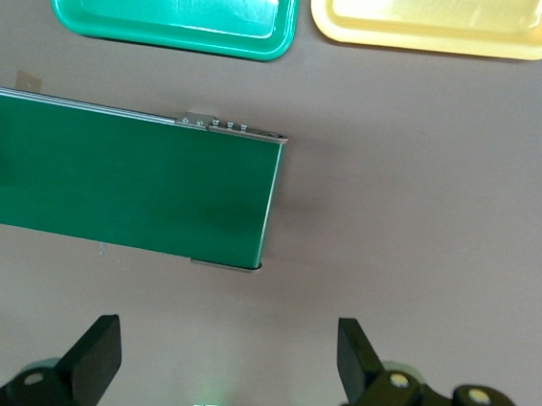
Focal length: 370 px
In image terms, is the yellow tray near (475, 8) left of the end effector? no
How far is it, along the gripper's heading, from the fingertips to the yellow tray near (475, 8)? 24 cm
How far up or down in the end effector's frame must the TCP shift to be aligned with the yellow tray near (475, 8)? 22 cm up
